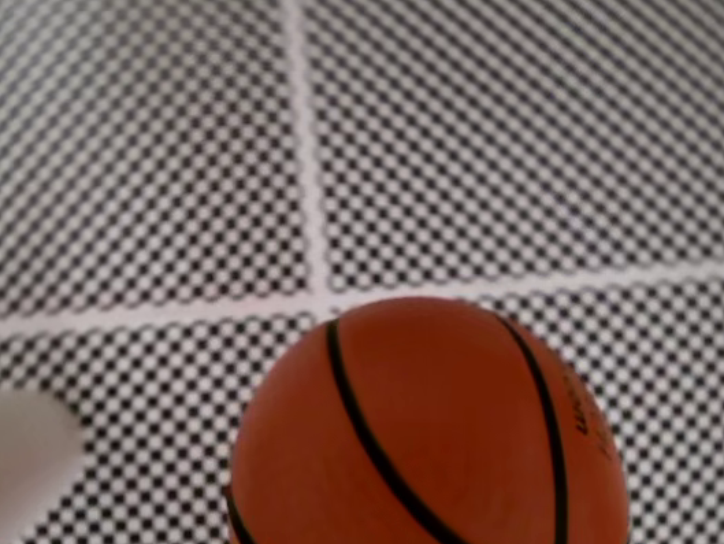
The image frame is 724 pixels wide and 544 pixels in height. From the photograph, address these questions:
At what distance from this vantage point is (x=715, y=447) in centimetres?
26.4

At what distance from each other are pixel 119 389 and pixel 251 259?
0.095 meters

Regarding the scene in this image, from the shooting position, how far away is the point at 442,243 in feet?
0.840

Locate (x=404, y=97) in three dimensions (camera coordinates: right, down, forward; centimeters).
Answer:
(2.3, -9.3, 25.1)

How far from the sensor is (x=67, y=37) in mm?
243

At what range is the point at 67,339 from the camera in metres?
0.247

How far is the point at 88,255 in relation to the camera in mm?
246

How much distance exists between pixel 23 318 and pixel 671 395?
346 mm

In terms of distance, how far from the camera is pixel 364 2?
0.248m

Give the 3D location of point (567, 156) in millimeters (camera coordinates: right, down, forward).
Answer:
(112, -63, 257)

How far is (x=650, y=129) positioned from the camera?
25.9 centimetres

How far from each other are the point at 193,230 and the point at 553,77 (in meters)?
0.209

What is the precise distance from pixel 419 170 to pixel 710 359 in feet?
0.627

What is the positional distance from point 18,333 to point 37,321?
0.038ft

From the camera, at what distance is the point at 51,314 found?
246mm

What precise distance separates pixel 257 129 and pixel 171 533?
21.5 cm

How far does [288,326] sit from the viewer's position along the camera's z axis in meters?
0.253

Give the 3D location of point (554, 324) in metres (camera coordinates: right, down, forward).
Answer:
(0.105, 0.028, 0.260)
